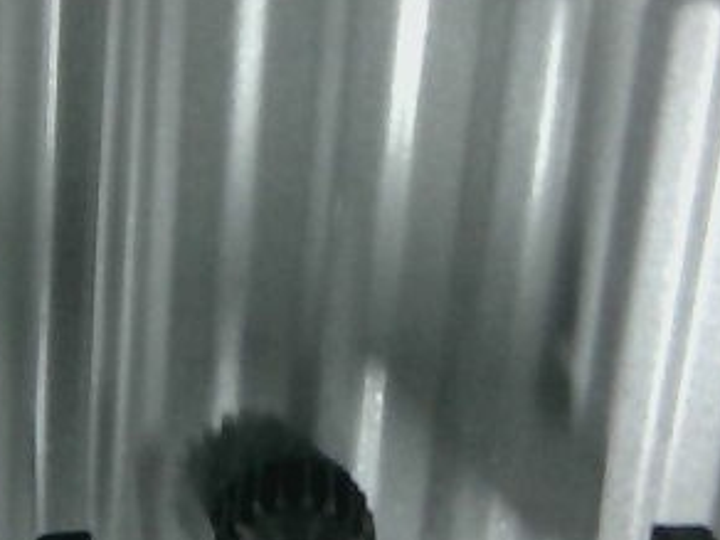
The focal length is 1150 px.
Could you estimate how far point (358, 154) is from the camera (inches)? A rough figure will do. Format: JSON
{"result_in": 6}
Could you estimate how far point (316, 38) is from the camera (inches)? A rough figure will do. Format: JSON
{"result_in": 6}
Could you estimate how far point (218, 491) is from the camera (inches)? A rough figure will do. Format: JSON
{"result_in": 6}
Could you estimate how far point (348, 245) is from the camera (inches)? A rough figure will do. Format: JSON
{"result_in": 6}
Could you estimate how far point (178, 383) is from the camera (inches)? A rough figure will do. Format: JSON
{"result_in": 6}
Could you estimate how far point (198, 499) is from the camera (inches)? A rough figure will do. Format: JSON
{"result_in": 6}
